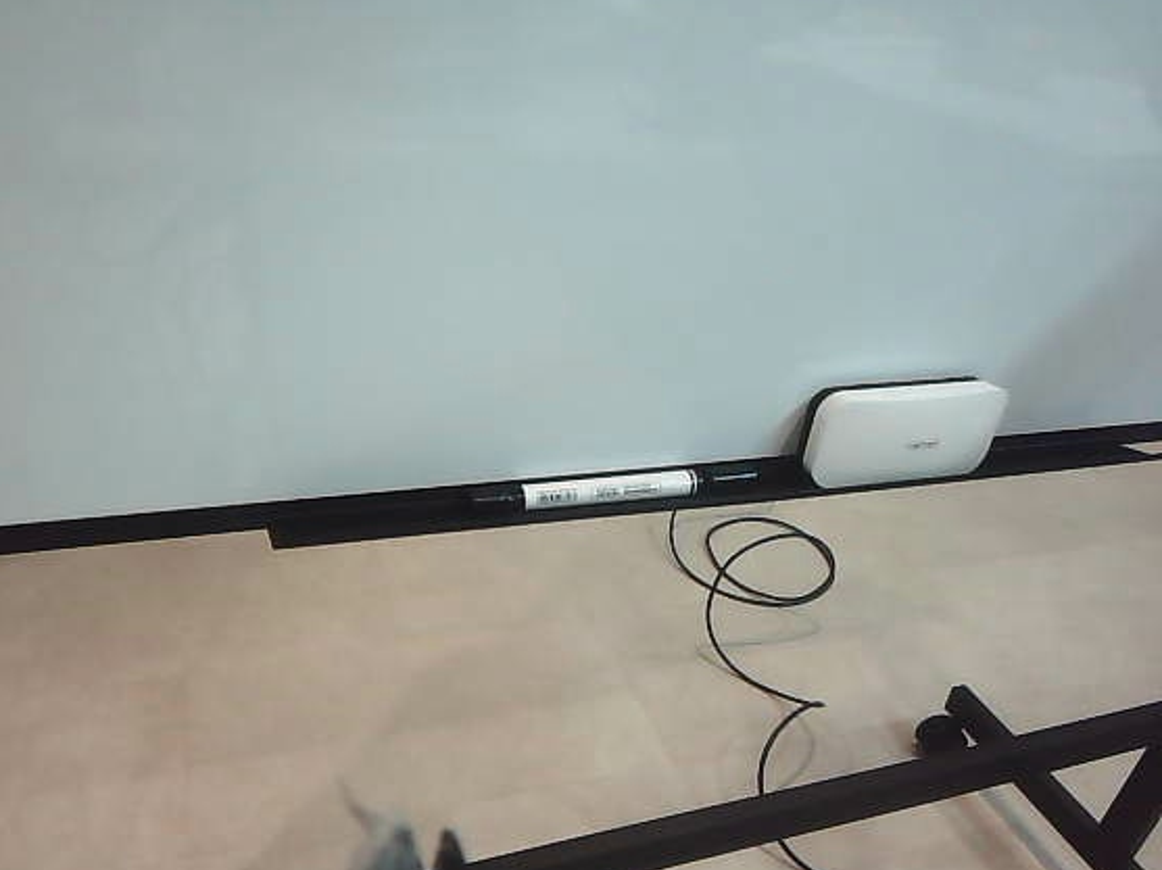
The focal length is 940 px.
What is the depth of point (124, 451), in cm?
45.8
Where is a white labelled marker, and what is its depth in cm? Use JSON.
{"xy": [610, 489], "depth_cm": 54.3}
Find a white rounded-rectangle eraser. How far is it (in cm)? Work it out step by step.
Pixel: (904, 430)
Edges: (899, 382), (908, 480)
Size in the image = √((908 - 899)² + (480 - 382)²) = 98 px
Real size ≈ 6.2 cm
Distance = focal length · real size / size in the image = 940 · 6.2 / 98 = 59.5 cm
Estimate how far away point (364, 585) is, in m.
1.530
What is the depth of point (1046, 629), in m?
1.565
